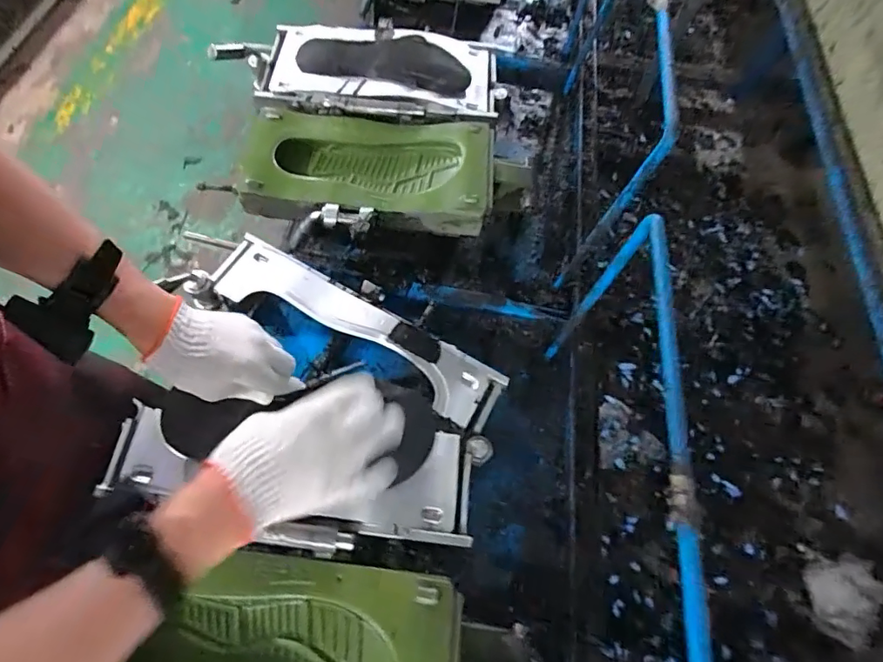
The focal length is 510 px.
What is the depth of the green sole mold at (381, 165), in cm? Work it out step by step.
Edge pixels: (240, 166), (493, 179)
Actual span ≈ 38.5 cm
Span in pixels = sqrt((493 - 240)^2 + (179 - 166)^2) = 253 px
Depth = focal length * actual span / span in pixels = 510 * 38.5 / 253 = 77.6 cm
